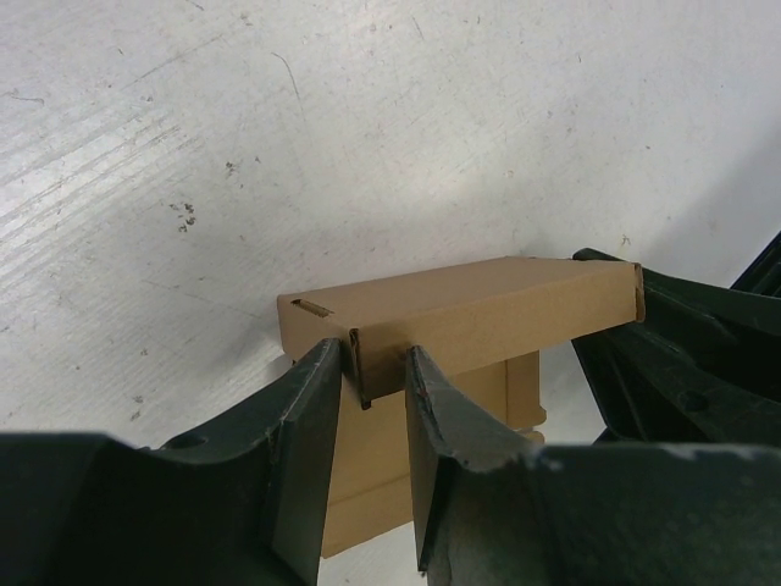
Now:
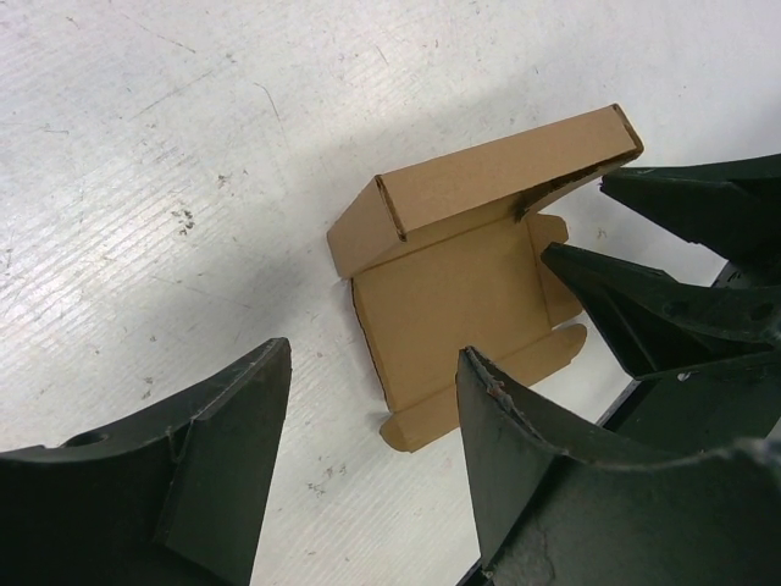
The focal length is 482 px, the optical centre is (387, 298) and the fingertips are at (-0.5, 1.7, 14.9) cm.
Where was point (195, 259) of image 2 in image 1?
[196, 260]
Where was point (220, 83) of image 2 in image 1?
[232, 50]
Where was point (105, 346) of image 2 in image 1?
[87, 360]
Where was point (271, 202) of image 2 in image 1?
[286, 196]
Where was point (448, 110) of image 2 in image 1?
[485, 99]
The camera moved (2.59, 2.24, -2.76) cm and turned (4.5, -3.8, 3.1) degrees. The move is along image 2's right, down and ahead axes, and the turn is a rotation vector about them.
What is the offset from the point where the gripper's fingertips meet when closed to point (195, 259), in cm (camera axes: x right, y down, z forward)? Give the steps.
In image 1: (196, 260)
Lens distortion: small
With the camera's turn undone = (196, 260) rotated by (-4.5, 3.8, -3.1) degrees = (232, 308)
Shift in y = 308 - 259 = 49 px
Pixels from centre = 308 - 298 = 10 px
Depth = (focal length * move down - pixels from centre * move ahead) / shift = (482 * 2.24 - 10 * (-2.76)) / 49 = (1079.68 - (-27.6)) / 49 = 1107.28 / 49 = 22.6 cm
Right of the camera = (x - centre x) * depth / focal length = (195 - 387) * 22.6 / 482 = -9.0 cm
Down from the camera = (y - centre y) * depth / focal length = (259 - 298) * 22.6 / 482 = -1.8 cm
Offset = (right, down, depth) - fingertips = (-9.0, -1.8, 22.6) - (-0.5, 1.7, 14.9) = (-8.5, -3.5, 7.7) cm
Would closing now pinch that exact spot? no
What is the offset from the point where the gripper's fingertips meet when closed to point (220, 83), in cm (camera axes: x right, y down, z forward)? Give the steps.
In image 1: (232, 50)
Lens distortion: small
With the camera's turn undone = (232, 50) rotated by (-4.5, 3.8, -3.1) degrees = (260, 108)
Shift in x = 260 - 220 = 40 px
Pixels from centre = 260 - 387 = -127 px
Depth = (focal length * move right - pixels from centre * move ahead) / shift = (482 * 2.59 - (-127) * (-2.76)) / 40 = (1248.38 - 350.52) / 40 = 897.86 / 40 = 22.4 cm
Right of the camera = (x - centre x) * depth / focal length = (220 - 387) * 22.4 / 482 = -7.8 cm
Down from the camera = (y - centre y) * depth / focal length = (83 - 298) * 22.4 / 482 = -10.0 cm
Offset = (right, down, depth) - fingertips = (-7.8, -10.0, 22.4) - (-0.5, 1.7, 14.9) = (-7.3, -11.7, 7.5) cm
Would closing now pinch that exact spot? no
